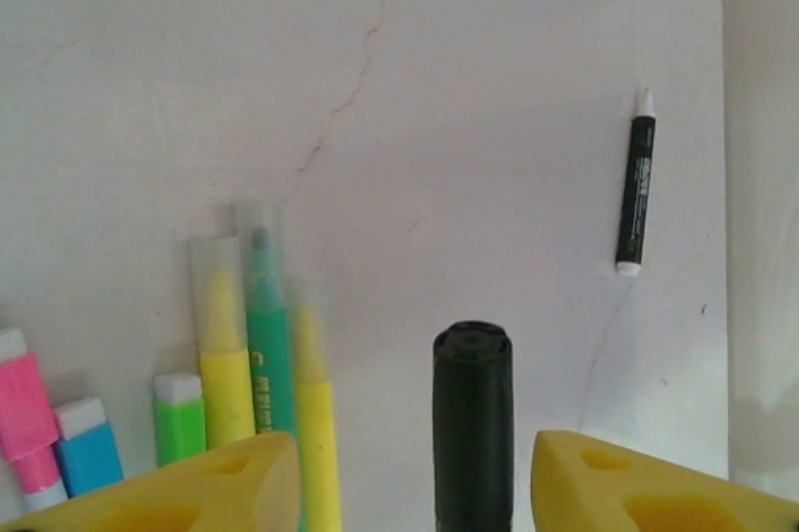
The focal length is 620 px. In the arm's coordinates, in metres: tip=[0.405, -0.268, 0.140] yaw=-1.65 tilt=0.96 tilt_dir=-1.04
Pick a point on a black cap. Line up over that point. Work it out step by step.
Black cap: pixel (471, 374)
Going straight down, the gripper lands at: (92, 372)
Error right in the image ≈ 0.007 m
Error up in the image ≈ 0.013 m
Image right, in the arm's axes = (cos(yaw), sin(yaw)) = (cos(-1.65), sin(-1.65)) = (-0.079, -0.997)
Image up, in the arm's axes = (-sin(yaw), cos(yaw)) = (0.997, -0.079)
Move = error right * image right + error up * image up = 0.007 * (-0.079, -0.997) + 0.013 * (0.997, -0.079) = (0.012, -0.008) m
New position = tip + move = (0.405, -0.268) + (0.012, -0.008) = (0.417, -0.276) m
Distance to move = sqrt(0.012^2 + (-0.008)^2) = 0.014 m
Lined up before moving (within 0.02 m)? 0.014 < 0.02, so yes
